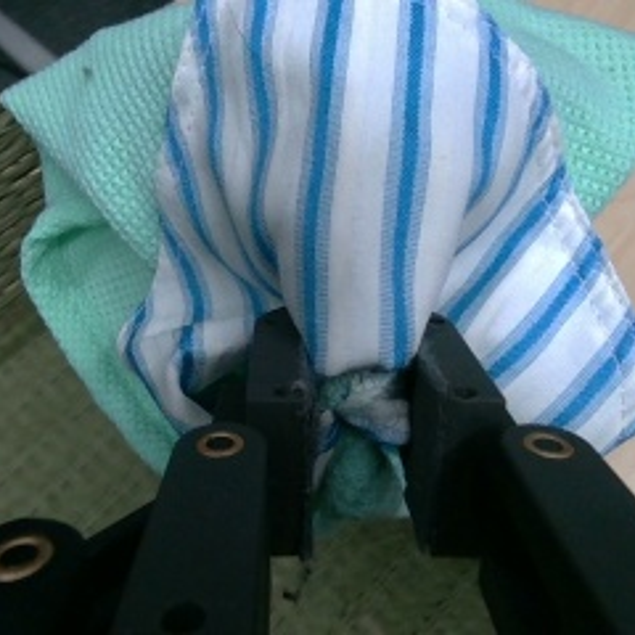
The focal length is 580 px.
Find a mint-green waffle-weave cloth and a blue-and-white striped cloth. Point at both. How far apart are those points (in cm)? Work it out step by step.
Mint-green waffle-weave cloth: pixel (85, 107), depth ~ 10.3 cm
Blue-and-white striped cloth: pixel (371, 205), depth ~ 8.3 cm
Difference in the image plane ~ 5.3 cm
Depth difference = 10.3 - 8.3 = 2.0 cm
Total distance = sqrt(difference in the image plane**2 + depth difference**2) = sqrt(5.3**2 + 2.0**2) = 5.7 cm
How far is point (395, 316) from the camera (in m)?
0.087
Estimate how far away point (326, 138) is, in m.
0.082
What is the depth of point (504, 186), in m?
0.091
